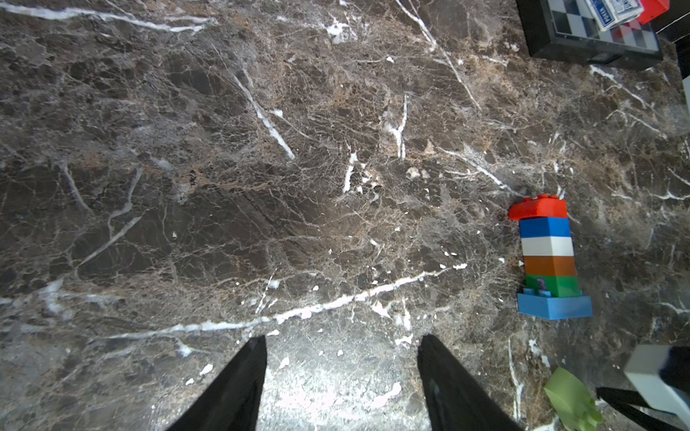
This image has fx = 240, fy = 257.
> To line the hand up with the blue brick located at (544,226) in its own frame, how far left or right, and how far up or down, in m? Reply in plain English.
The sideways and vertical offset from the gripper's axis to the blue brick located at (544,226) is 0.220 m right and 0.044 m down.
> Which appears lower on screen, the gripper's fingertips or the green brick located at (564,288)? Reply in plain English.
In the picture, the gripper's fingertips appear lower than the green brick located at (564,288).
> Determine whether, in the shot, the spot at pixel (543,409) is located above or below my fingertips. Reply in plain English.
The spot at pixel (543,409) appears below the fingertips in the shot.
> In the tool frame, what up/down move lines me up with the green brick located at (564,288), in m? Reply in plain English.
The TCP, moving up or down in the gripper's frame to center on the green brick located at (564,288), needs to go 0.090 m down.
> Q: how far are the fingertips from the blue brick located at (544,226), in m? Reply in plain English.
The straight-line distance between the gripper tips and the blue brick located at (544,226) is 0.276 m.
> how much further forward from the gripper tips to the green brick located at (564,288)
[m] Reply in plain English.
In the pointing direction, the distance still to close between the jaws and the green brick located at (564,288) is 0.123 m.
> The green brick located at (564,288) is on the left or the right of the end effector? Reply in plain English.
Compared with the jaws, the green brick located at (564,288) is off to the right.
